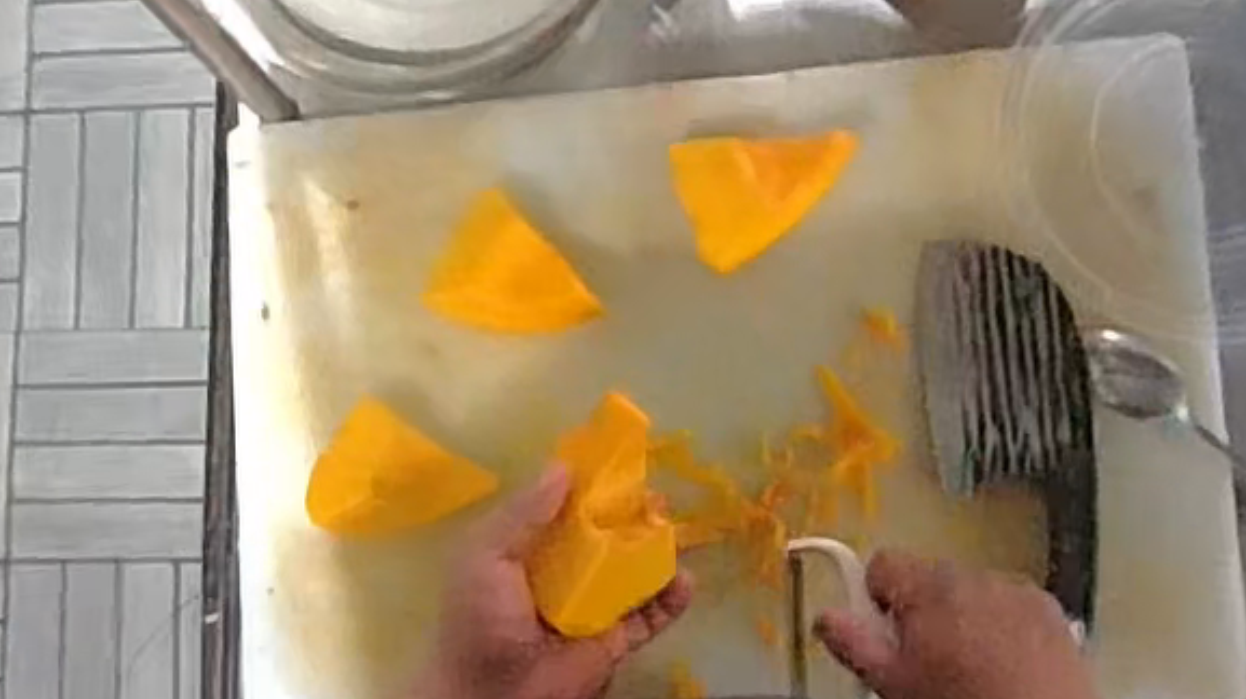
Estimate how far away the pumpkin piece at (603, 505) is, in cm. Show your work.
Edges: (604, 396), (604, 632)
True span ≈ 11.6 cm
Apparent span = 632 - 396 = 236 px
Focal length ≈ 1250 px
Distance = focal length · true span / apparent span = 1250 · 11.6 / 236 = 61.4 cm
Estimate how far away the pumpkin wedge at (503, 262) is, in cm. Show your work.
Edges: (475, 199), (589, 321)
True span ≈ 9.9 cm
Apparent span = √((589 - 475)² + (321 - 199)²) = 167 px
Distance = focal length · true span / apparent span = 1250 · 9.9 / 167 = 74.1 cm
